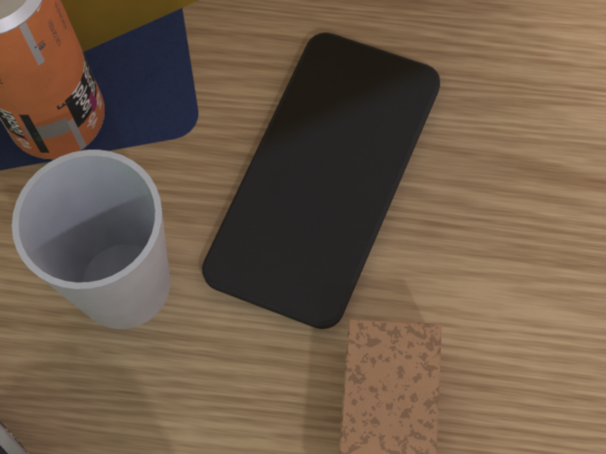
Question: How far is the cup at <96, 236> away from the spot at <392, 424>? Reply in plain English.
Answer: The actual distance between the cup at <96, 236> and the spot at <392, 424> is close to 18 cm.

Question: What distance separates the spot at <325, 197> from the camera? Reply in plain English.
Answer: The spot at <325, 197> is at a depth of 66 cm.

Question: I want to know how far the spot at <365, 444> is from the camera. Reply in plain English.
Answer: Relative to the camera, the spot at <365, 444> sits at a depth of 58 cm.

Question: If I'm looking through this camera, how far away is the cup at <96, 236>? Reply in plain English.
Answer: The cup at <96, 236> is at a depth of 65 cm.

